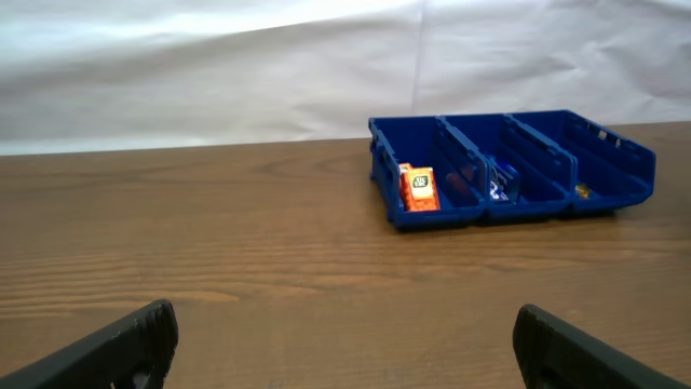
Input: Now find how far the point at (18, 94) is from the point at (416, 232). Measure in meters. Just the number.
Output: 0.617
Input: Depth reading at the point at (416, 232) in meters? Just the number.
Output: 0.396
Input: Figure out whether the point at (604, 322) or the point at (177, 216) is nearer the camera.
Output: point at (604, 322)
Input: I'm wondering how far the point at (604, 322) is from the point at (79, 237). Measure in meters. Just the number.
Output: 0.528
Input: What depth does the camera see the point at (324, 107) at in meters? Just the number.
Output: 0.587
